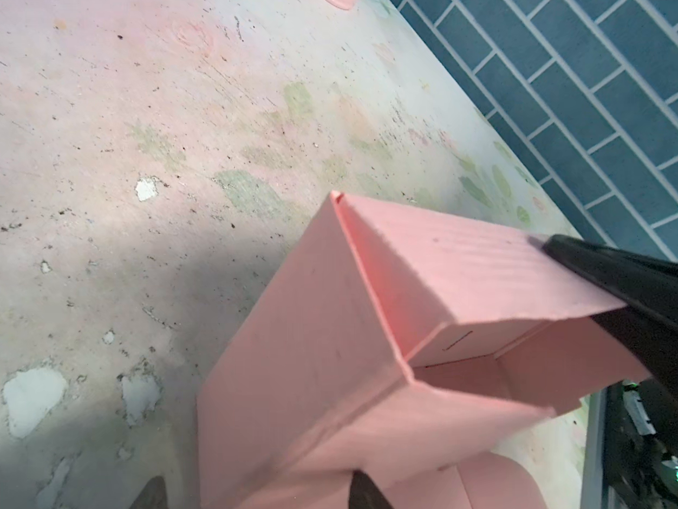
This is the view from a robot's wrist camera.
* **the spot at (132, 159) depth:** 172 mm
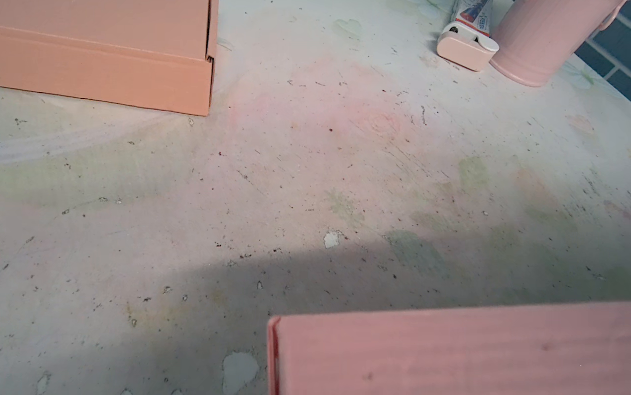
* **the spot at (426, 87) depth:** 394 mm
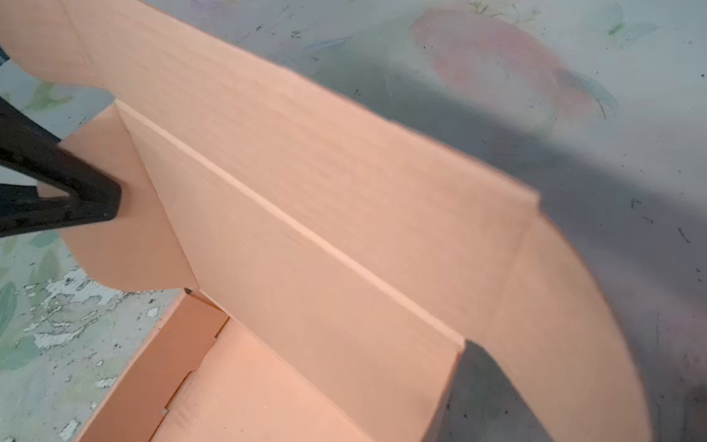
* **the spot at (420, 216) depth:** 78 mm
